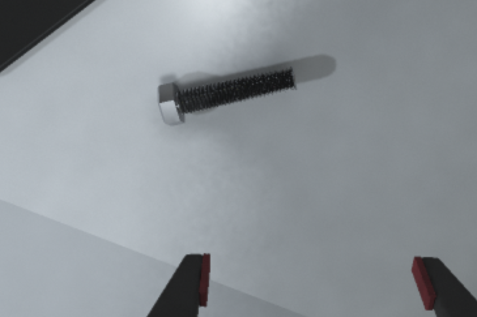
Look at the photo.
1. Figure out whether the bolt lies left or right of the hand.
left
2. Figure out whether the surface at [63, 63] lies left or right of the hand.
left
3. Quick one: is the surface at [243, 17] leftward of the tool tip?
yes
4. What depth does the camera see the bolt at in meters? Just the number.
0.229
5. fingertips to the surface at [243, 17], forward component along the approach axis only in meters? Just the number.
0.084
